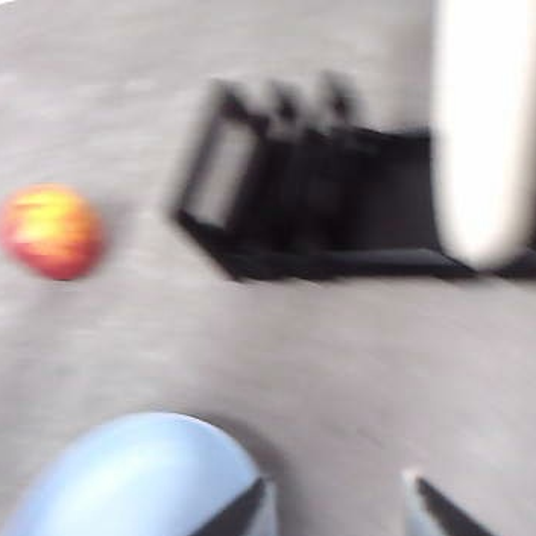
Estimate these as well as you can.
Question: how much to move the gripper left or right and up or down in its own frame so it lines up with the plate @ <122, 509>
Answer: 14.5 centimeters left; 18.1 centimeters down

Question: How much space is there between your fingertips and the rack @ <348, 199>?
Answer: 37.5 centimeters

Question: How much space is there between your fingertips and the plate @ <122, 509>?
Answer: 35.6 centimeters

